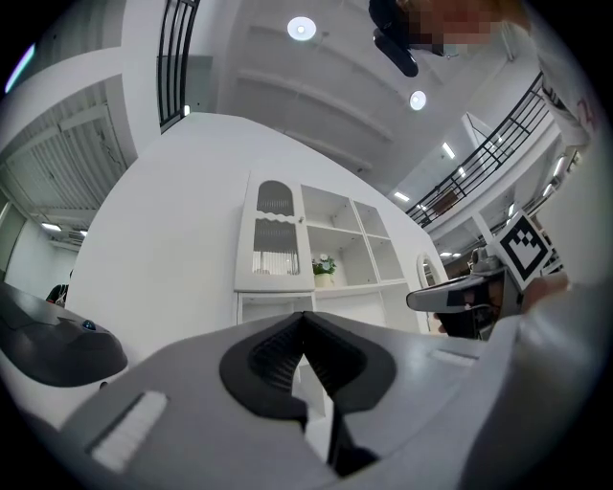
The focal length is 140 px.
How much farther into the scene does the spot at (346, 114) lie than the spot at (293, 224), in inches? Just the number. 104.5
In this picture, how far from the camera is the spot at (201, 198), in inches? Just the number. 31.8
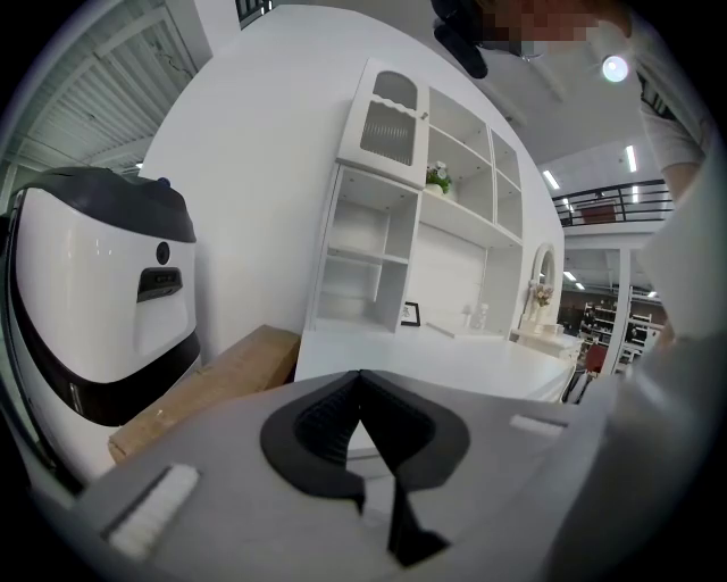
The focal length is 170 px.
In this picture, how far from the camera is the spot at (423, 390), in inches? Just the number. 2.8
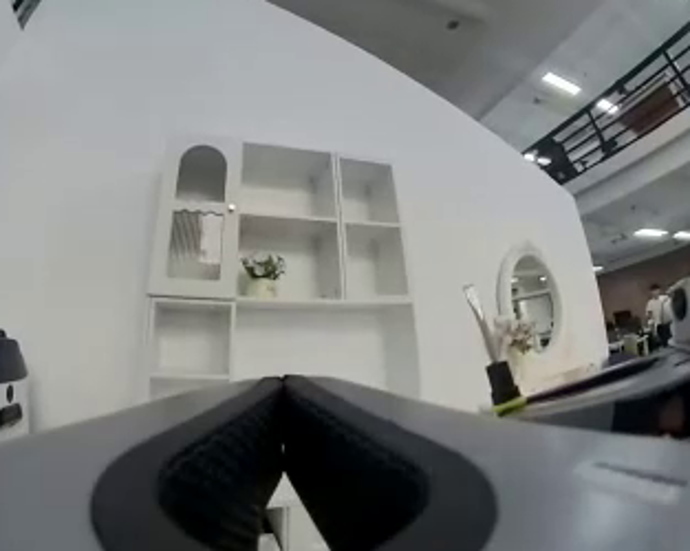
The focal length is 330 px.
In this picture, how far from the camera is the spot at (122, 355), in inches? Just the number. 43.4
